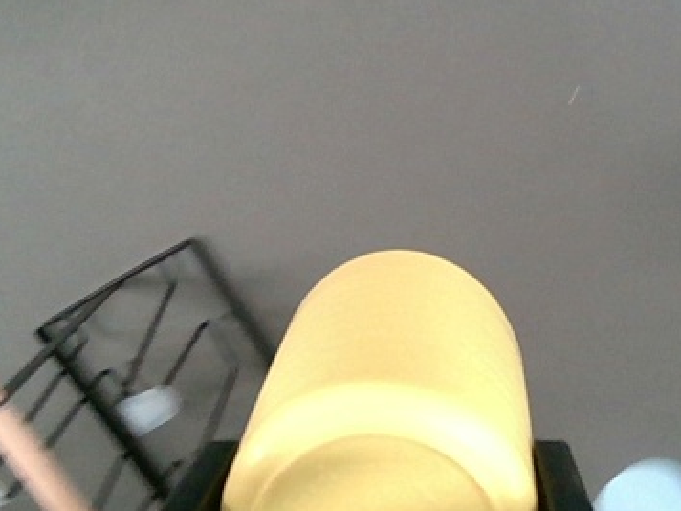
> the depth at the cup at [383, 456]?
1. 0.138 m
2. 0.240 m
1
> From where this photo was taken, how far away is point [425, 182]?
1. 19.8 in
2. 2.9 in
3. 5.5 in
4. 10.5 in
1
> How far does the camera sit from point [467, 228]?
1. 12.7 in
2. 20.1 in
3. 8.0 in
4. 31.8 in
2
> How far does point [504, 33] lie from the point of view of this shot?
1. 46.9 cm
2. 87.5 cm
1
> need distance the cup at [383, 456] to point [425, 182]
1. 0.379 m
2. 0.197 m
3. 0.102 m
1
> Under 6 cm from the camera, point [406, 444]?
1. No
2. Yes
1
